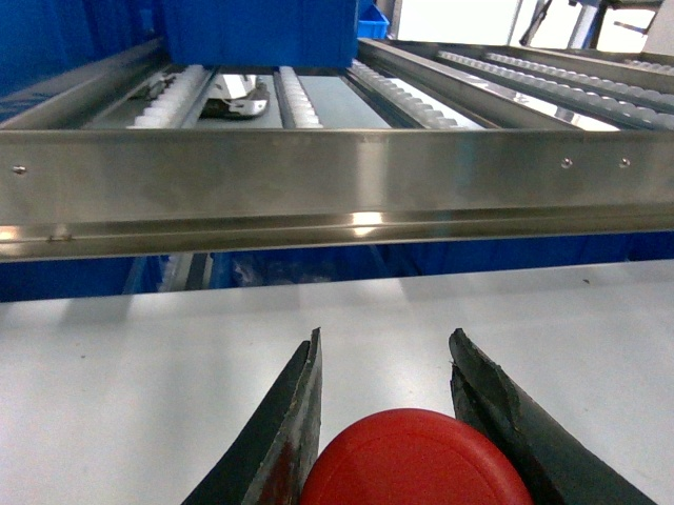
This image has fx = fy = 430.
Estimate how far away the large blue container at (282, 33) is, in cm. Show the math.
Actual size ~ 31.5 cm
Edge pixels: (165, 33), (355, 33)
Size in pixels = 355 - 165 = 190 px
Depth = focal length * actual size / size in pixels = 430 * 31.5 / 190 = 71.3 cm
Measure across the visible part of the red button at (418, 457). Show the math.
Actual size ~ 3.1 cm
Edge pixels: (319, 457), (504, 457)
Size in pixels = 504 - 319 = 185 px
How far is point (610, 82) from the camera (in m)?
0.866
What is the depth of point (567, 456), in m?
0.063
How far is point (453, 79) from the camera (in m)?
0.591
